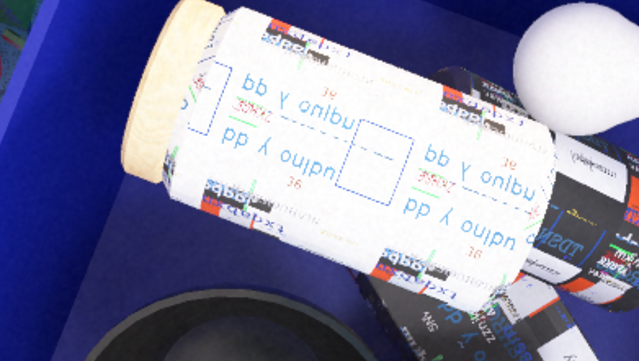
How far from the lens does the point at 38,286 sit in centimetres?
50.6

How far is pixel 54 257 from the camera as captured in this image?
0.516 meters

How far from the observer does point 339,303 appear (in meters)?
0.595

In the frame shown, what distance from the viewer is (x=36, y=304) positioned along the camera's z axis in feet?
1.689

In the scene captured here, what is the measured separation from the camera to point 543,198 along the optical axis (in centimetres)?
38.8

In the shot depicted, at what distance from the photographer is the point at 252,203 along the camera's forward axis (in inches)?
15.47

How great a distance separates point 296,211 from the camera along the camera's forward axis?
0.390 meters

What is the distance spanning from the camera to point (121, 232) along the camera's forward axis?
59.8 centimetres
